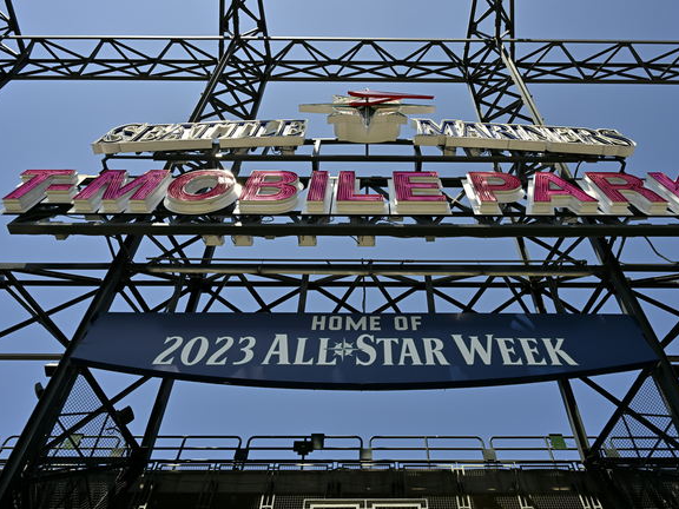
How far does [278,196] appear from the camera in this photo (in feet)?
32.4

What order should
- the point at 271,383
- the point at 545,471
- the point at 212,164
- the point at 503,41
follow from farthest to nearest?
the point at 503,41 → the point at 212,164 → the point at 545,471 → the point at 271,383

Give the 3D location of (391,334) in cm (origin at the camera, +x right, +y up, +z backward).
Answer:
(99, -150, -967)

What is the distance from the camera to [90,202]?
9.91 m

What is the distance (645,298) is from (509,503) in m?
5.53

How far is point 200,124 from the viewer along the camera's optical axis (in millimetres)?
12946

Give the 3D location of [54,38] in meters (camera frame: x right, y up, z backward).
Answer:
(-9.98, 7.61, -18.76)

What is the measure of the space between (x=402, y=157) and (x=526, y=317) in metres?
4.53

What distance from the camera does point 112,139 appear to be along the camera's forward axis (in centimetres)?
1219

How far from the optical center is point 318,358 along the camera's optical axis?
360 inches

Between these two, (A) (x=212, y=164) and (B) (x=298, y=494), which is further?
(A) (x=212, y=164)

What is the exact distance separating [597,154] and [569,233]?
383 centimetres

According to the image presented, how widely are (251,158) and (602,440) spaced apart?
9.45 metres

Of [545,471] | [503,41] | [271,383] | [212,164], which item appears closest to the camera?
[271,383]

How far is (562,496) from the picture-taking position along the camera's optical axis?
9.81 m

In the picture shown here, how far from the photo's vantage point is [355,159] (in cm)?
1208

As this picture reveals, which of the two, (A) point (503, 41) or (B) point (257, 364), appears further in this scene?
(A) point (503, 41)

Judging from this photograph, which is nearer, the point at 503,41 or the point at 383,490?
the point at 383,490

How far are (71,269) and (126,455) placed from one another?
4071 millimetres

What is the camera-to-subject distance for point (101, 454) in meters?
9.97

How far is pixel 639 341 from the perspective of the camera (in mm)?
9215

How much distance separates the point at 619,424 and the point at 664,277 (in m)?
3.89

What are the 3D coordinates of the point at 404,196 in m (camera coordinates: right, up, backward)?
(1.27, 1.13, -9.93)
